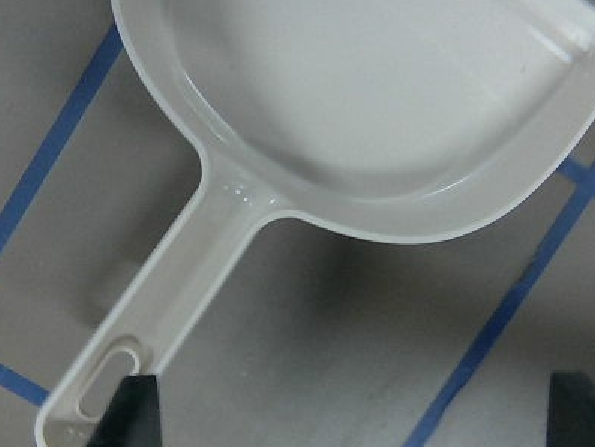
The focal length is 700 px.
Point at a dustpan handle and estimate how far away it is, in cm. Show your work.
Location: (147, 326)
Edges: (122, 296), (182, 341)
Size in the image = sqrt((182 - 122)**2 + (341 - 296)**2) = 75 px
Physical size ~ 3.2 cm
Distance = focal length * physical size / size in the image = 700 * 3.2 / 75 = 29.9 cm
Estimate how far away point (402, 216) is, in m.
0.340
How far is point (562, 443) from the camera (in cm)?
14.6
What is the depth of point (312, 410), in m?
0.361
